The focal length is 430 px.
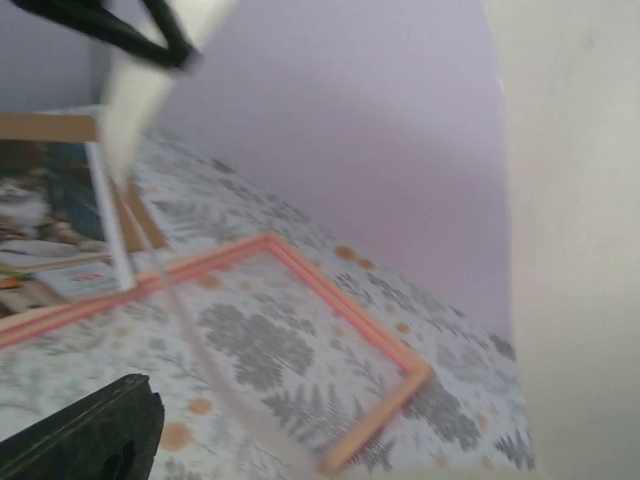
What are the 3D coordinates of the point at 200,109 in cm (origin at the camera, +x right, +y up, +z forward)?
(-22.8, 25.2, 85.0)

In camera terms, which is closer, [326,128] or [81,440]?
[81,440]

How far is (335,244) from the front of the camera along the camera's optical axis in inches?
29.60

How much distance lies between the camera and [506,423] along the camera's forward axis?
0.54m

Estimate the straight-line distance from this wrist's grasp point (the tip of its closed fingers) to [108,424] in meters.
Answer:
0.05

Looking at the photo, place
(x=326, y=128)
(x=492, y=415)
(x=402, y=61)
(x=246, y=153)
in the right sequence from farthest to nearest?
(x=246, y=153)
(x=326, y=128)
(x=402, y=61)
(x=492, y=415)

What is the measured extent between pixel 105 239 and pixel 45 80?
45.9 cm

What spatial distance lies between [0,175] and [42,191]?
65 millimetres

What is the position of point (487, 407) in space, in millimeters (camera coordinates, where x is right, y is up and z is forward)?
(223, -223, 549)

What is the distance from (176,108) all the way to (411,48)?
20.13 inches

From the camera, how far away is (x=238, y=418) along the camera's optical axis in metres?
0.46

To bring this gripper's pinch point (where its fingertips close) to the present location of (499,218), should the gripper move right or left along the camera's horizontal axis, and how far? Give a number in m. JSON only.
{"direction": "right", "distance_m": 0.251}

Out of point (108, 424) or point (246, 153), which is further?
point (246, 153)

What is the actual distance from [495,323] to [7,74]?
0.95 m

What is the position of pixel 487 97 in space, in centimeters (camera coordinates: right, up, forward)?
(22.2, 18.8, 55.0)

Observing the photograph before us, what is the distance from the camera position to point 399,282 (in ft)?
2.34

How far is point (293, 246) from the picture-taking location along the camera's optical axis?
0.72m

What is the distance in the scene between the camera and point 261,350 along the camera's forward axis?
0.53m

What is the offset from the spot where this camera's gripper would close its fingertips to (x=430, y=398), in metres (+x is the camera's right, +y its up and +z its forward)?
(0.132, -0.168, 0.443)

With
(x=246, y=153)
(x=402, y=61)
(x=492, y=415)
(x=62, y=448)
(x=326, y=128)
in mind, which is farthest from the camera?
(x=246, y=153)

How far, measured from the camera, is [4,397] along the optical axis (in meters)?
0.42

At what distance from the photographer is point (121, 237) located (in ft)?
2.04

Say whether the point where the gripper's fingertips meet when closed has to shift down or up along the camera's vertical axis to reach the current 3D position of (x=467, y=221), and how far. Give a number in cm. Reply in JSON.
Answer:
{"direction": "up", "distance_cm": 6.3}

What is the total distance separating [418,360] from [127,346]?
35.7cm

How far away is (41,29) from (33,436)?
961mm

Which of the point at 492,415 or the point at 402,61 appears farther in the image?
the point at 402,61

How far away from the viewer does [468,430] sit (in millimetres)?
513
